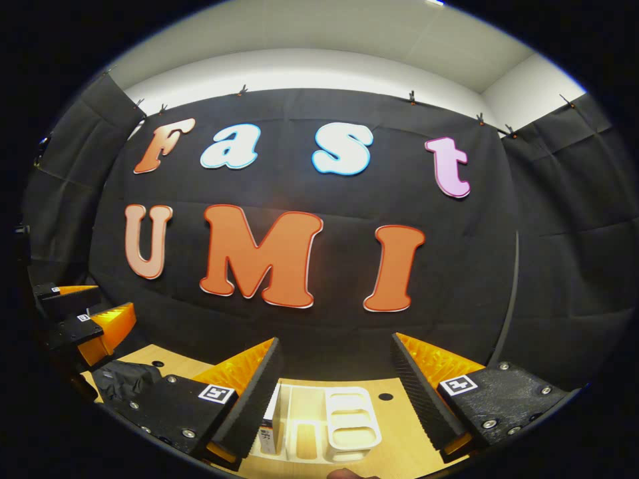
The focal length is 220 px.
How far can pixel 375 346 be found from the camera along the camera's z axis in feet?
2.084

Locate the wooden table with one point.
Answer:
[407,426]

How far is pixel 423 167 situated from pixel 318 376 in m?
0.933

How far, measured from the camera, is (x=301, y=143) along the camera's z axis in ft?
2.111

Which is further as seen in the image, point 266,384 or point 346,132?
point 346,132

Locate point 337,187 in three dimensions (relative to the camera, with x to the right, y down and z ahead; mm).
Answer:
(52, -174, 619)

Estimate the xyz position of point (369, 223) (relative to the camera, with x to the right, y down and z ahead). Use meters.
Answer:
(0.145, -0.055, 0.612)

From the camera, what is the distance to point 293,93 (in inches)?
26.47

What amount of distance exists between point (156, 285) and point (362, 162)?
87.8 centimetres

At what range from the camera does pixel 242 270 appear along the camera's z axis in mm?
598

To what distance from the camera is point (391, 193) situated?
24.38 inches

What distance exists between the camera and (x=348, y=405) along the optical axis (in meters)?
0.334

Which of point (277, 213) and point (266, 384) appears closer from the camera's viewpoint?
point (266, 384)

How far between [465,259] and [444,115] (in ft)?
2.308

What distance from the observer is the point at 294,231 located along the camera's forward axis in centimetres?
60.3

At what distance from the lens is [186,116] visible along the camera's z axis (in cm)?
66.7

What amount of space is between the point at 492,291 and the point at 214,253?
101.0 centimetres

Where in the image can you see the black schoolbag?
[123,379]
